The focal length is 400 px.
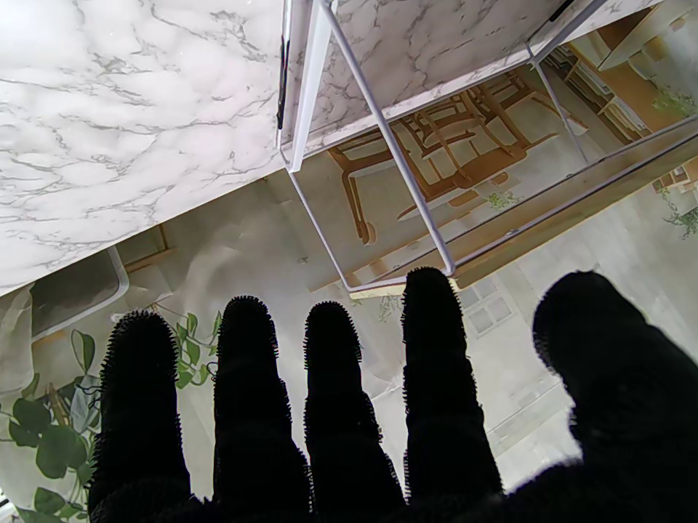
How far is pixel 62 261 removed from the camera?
447 mm

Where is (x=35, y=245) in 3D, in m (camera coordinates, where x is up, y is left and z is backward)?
(0.015, 0.293, -0.372)

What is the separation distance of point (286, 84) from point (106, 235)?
279mm

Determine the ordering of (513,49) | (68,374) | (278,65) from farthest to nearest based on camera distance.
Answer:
(68,374) > (513,49) > (278,65)

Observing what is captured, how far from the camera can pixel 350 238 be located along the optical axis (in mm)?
764

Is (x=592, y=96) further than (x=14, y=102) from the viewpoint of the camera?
Yes

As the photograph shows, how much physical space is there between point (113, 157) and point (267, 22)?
0.503 ft

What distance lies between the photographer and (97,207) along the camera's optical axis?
36.2cm

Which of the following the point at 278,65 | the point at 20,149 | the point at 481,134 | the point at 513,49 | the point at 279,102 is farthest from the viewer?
the point at 481,134

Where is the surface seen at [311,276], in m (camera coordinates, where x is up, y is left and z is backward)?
(-0.027, 0.068, -0.724)

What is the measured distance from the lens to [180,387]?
640 millimetres

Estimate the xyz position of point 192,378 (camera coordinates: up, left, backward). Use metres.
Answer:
(-0.189, 0.254, -0.645)

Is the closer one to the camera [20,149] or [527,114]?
[20,149]

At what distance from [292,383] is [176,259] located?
0.952ft

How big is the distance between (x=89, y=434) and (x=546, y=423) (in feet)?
2.517

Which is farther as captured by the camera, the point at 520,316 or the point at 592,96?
the point at 592,96

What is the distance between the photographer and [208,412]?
63.8 cm

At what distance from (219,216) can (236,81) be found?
46.2 cm

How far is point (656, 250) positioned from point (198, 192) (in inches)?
35.66

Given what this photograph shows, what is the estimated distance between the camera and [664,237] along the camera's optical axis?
2.759 feet

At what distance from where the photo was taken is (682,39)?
1023mm

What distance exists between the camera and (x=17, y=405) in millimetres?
614

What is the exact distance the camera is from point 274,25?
241 mm
